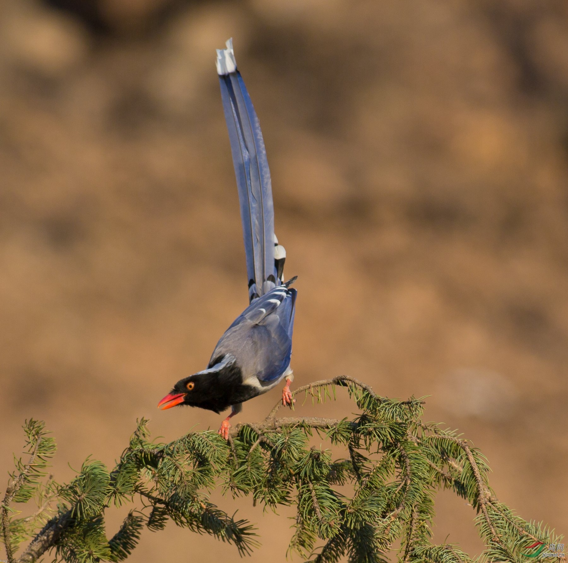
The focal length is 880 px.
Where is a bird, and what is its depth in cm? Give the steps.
Pixel: (266, 260)
Edge pixels: (226, 439), (232, 41)
Apparent span = √((232 − 226)² + (439 − 41)²) = 398 px
Actual span ≈ 57.3 cm
Depth = focal length × actual span / apparent span = 880 × 57.3 / 398 = 126.7 cm
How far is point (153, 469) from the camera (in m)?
0.916
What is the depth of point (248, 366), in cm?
113.5
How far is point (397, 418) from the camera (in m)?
0.906
